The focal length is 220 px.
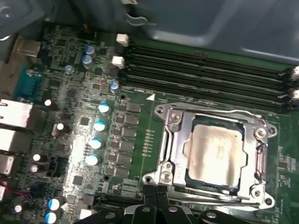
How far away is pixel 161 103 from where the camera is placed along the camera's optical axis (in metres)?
0.182

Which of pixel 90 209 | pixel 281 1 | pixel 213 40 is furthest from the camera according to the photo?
pixel 213 40

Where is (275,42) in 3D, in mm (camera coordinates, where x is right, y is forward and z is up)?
(94, 164, 51)

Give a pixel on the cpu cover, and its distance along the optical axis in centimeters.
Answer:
(177, 141), 17.2 centimeters

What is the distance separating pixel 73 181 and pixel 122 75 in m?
0.090

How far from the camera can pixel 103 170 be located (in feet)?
0.550

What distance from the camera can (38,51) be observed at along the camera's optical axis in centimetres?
16.0

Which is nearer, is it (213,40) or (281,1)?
(281,1)

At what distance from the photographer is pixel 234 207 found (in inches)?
6.48

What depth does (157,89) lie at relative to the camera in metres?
0.183

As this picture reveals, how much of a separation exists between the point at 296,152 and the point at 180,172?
0.098 m

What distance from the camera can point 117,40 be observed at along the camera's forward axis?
175 mm

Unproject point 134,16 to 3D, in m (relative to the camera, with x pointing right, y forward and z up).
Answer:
(-0.011, 0.167, 0.074)

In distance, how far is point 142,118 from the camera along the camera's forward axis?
0.586ft

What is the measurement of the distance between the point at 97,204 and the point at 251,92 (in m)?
0.153

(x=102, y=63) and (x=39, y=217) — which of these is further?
(x=102, y=63)

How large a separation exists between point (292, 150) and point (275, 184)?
0.031 metres

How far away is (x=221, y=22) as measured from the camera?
0.152 metres
